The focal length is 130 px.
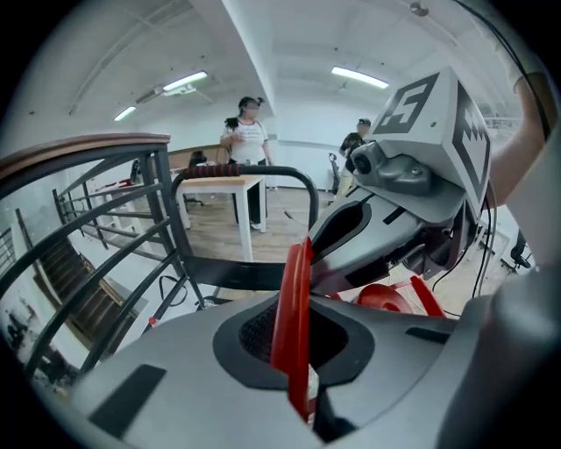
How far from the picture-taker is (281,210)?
2.426 meters

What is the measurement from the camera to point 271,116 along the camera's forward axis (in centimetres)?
305.5

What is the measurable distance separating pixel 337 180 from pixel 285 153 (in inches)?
79.09

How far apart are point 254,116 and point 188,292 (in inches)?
63.22

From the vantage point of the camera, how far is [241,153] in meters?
1.257

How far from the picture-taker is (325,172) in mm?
3855

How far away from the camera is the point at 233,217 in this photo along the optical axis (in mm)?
2052

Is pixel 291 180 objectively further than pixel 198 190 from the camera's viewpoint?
Yes

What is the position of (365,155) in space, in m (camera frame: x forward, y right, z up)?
(0.090, 0.064, 0.054)

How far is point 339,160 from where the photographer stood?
3631mm

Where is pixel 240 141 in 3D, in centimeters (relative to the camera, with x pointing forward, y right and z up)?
(117.0, -44.1, 82.3)

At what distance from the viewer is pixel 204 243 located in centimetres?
141.5

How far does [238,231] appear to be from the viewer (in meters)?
1.677

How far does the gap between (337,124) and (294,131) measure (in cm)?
125.8

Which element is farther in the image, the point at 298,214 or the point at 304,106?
the point at 304,106

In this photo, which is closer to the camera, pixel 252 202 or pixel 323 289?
pixel 323 289

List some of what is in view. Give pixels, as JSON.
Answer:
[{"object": "red handle", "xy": [290, 298]}]

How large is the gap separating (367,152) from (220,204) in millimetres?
2924
